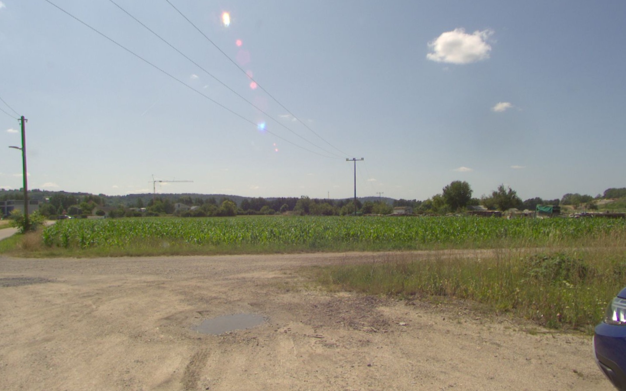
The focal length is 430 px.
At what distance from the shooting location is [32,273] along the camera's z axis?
418 inches

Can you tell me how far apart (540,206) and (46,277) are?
6632 centimetres

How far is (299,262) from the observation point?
13.2 meters

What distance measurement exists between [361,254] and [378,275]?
6.62m

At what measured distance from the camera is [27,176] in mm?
30376

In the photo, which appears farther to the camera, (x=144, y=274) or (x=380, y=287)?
(x=144, y=274)

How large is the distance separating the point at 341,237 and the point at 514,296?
1172cm

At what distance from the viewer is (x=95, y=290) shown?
8389mm

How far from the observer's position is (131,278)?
32.6 ft

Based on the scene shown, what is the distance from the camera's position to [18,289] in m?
8.23

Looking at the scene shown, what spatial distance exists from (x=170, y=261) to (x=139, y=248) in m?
2.65

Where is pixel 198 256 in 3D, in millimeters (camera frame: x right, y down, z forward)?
(-3874, 2002, 14280)

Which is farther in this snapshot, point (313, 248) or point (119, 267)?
point (313, 248)

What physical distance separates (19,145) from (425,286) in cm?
3248

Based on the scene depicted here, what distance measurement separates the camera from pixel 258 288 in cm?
852

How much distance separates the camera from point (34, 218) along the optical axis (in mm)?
29703

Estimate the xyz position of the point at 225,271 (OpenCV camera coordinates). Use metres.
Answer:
(-2.30, 1.93, 11.09)

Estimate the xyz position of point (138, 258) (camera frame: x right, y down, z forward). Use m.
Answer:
(-5.76, 2.01, 13.89)

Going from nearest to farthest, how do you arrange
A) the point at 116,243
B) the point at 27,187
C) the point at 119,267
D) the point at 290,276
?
the point at 290,276, the point at 119,267, the point at 116,243, the point at 27,187

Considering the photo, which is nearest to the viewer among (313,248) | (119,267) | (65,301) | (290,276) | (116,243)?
(65,301)

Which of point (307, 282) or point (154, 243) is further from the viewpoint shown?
point (154, 243)

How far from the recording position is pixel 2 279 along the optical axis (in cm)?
967

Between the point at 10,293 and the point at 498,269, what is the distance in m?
9.50
